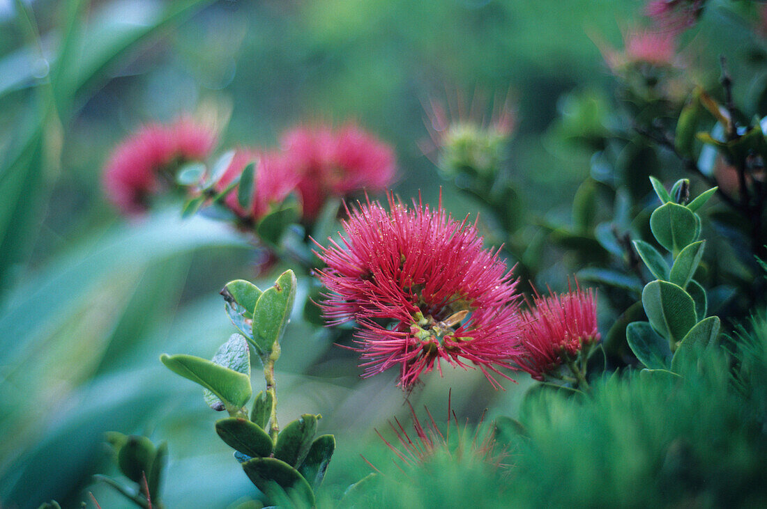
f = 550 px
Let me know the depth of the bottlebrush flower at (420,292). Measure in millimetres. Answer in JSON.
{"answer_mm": 209}
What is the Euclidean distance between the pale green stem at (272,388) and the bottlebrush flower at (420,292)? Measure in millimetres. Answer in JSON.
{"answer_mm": 64}
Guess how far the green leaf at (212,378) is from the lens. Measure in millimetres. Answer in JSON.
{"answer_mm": 180}
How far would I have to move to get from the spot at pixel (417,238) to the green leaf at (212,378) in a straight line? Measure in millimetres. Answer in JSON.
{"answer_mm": 85}
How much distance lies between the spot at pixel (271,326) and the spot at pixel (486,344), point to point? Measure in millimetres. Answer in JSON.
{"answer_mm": 77}
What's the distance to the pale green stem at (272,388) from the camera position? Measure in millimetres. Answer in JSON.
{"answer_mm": 196}
